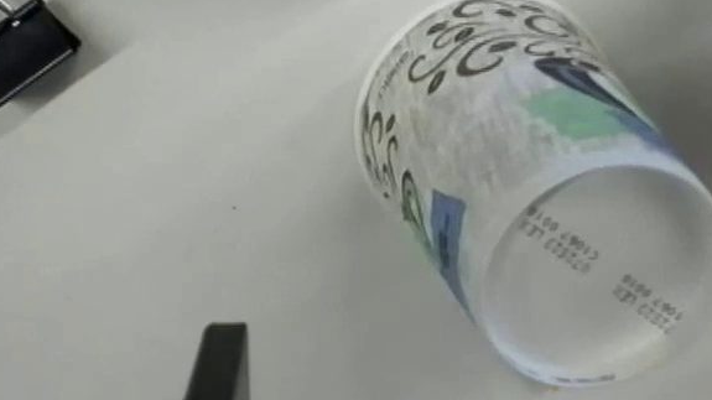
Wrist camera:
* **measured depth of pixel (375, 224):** 32.5 centimetres.
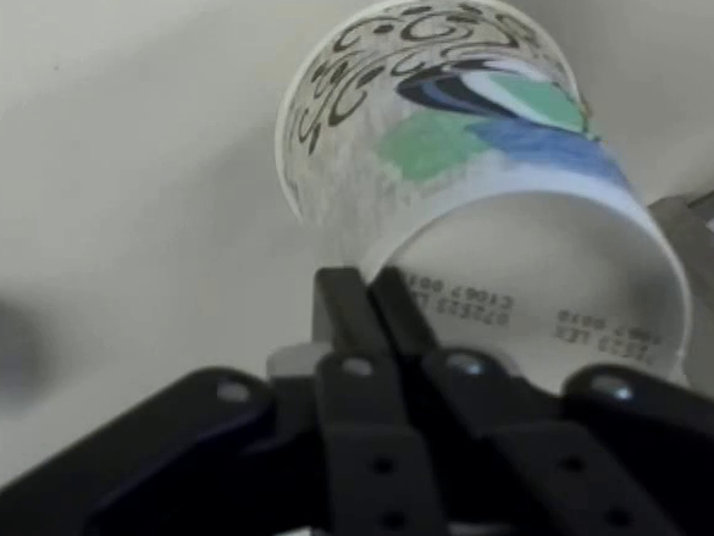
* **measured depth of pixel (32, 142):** 32.2 centimetres.
